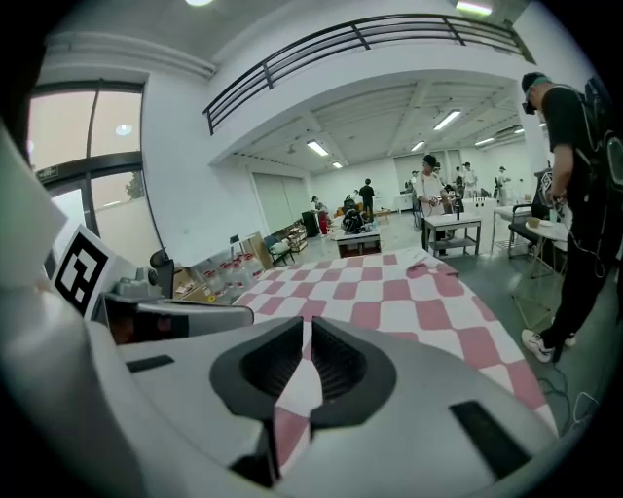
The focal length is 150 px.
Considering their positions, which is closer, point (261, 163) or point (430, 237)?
point (430, 237)

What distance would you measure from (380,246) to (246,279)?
1.968 metres

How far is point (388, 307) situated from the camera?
295 millimetres

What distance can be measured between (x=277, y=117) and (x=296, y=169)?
4.128 m

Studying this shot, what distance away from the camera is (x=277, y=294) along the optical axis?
47.7cm

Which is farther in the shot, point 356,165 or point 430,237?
point 356,165

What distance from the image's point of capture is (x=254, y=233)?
3334 millimetres

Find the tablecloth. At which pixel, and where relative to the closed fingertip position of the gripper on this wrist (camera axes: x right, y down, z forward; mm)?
(389, 296), offset (204, 71, 220)

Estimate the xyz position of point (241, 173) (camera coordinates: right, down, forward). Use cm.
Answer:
(-165.8, -177.2, 317.5)

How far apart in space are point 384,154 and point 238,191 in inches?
210.14

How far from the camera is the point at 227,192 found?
278.8cm

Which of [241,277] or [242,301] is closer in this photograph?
[242,301]

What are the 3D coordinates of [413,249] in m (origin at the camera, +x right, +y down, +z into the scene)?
(0.408, 0.013, 0.511)

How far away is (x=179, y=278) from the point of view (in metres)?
1.573

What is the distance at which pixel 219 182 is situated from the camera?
260.2 cm

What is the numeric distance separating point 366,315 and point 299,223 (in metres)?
5.646

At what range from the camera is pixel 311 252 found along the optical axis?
4149 mm

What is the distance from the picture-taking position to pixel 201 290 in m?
1.511
